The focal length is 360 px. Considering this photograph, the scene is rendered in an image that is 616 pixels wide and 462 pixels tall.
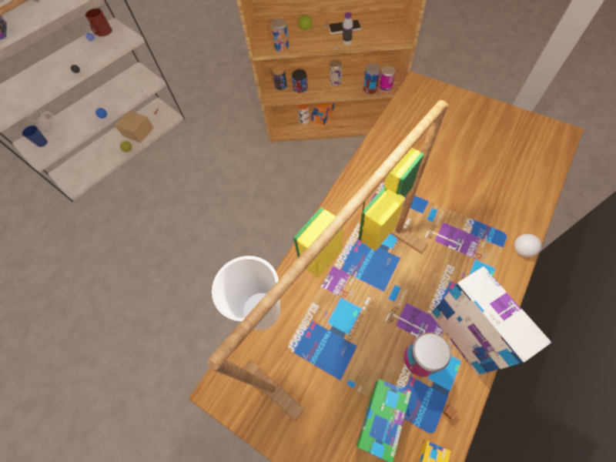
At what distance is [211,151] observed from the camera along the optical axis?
224.2 centimetres

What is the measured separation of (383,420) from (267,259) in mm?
1262

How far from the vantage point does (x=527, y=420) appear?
101.2cm

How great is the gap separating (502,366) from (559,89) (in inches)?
92.67

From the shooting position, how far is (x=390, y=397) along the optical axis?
2.309 feet

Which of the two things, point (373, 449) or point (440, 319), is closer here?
point (373, 449)

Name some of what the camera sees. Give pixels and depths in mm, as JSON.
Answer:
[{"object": "box", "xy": [487, 324], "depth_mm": 636}, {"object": "sponge", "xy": [379, 218], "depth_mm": 538}, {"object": "can", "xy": [427, 355], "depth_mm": 705}]

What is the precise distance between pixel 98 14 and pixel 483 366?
232.3 cm

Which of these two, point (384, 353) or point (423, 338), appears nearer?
point (423, 338)

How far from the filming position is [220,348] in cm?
40.6

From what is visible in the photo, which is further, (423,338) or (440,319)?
(440,319)

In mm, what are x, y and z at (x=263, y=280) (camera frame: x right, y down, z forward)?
(-64, 72, 524)

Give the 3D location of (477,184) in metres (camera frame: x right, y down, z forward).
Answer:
(0.475, -0.130, 1.008)

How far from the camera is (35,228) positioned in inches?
81.13

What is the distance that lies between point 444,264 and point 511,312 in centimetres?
28.2

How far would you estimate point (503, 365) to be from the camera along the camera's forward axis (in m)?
0.655

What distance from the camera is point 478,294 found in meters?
0.645

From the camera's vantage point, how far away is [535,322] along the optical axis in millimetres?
1292
